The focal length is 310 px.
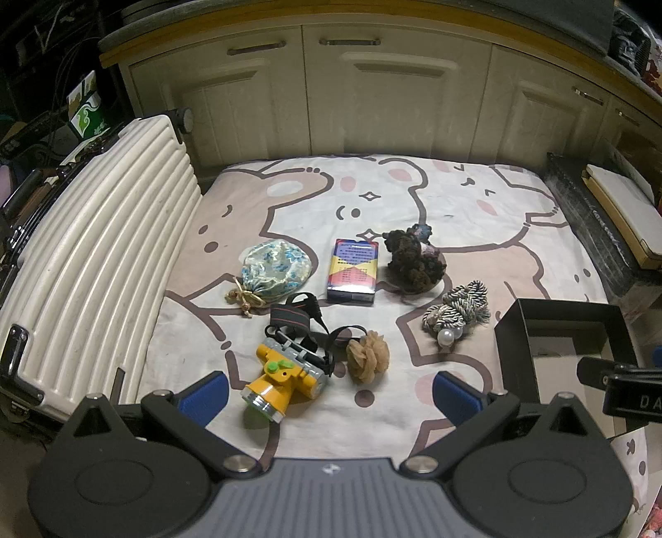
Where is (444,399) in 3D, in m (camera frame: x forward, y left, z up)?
(0.120, -0.047, -0.039)

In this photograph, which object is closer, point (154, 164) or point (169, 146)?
point (154, 164)

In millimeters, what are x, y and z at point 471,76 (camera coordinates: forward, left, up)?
(388, -241, 399)

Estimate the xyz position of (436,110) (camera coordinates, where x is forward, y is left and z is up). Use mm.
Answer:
(466, -191, 360)

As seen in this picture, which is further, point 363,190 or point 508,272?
point 363,190

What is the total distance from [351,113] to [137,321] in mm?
512

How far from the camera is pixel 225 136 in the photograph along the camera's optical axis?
1.927 feet

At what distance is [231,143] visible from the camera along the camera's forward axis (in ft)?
1.97

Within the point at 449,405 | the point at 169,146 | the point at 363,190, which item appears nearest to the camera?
the point at 449,405

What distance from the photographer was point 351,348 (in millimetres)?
315

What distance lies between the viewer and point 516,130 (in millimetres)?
445

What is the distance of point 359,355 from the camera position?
311 millimetres

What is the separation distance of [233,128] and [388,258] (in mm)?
460

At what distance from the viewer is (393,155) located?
1.834 feet

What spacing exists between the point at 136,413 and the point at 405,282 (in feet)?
1.13

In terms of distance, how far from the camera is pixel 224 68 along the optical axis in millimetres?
448

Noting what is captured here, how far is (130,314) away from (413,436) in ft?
1.18

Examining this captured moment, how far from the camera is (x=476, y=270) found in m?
0.40

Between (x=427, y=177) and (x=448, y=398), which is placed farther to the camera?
(x=427, y=177)

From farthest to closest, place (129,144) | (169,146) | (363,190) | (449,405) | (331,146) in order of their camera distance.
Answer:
1. (331,146)
2. (363,190)
3. (169,146)
4. (129,144)
5. (449,405)

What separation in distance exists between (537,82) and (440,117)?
212 mm

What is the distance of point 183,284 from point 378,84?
478mm

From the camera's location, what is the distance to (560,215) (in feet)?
1.53
